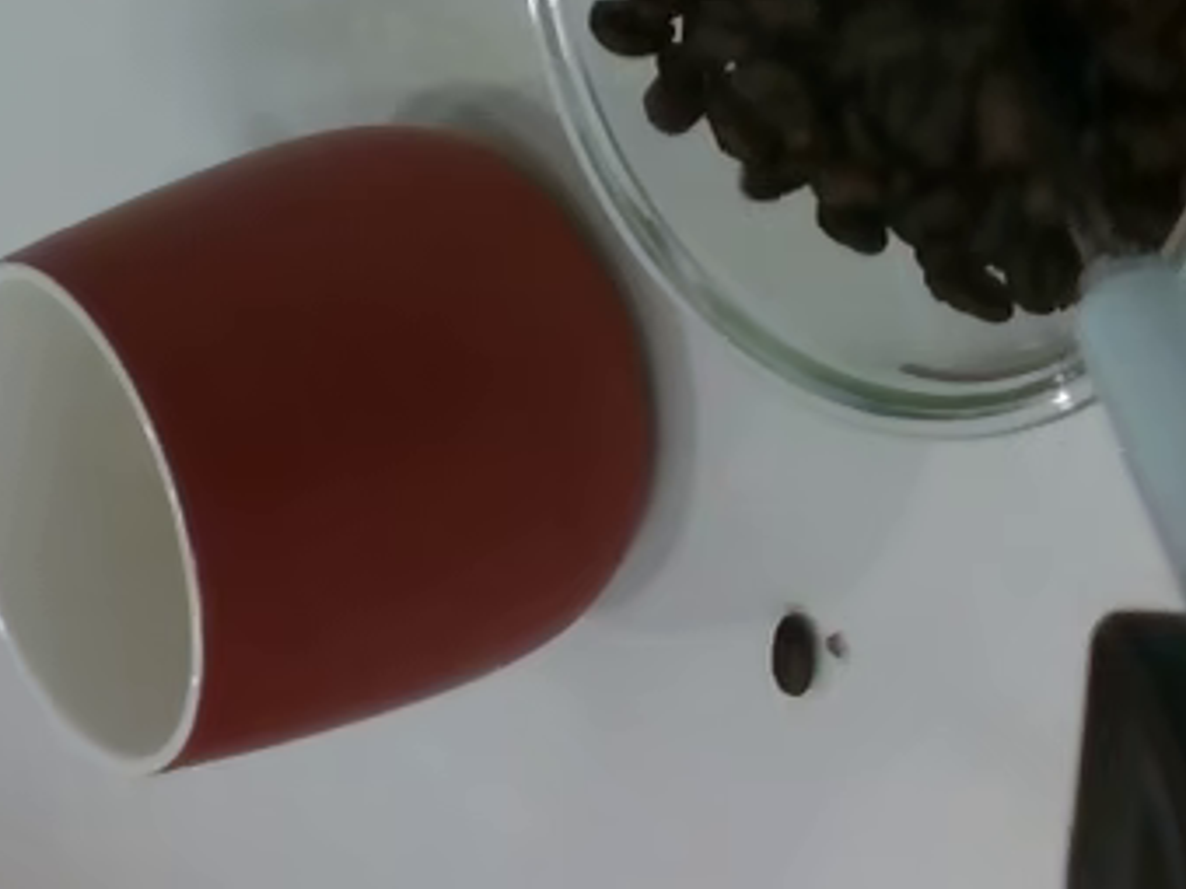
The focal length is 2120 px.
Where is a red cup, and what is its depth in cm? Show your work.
Pixel: (302, 425)
Opposite edges: (215, 171), (393, 705)
Span in the image = √((393 − 215)² + (705 − 171)²) = 563 px
True span ≈ 8.7 cm
Depth = focal length × true span ÷ span in the image = 2120 × 8.7 ÷ 563 = 32.8 cm
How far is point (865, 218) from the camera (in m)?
0.206
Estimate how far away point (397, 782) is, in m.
0.437
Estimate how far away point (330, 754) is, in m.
0.457
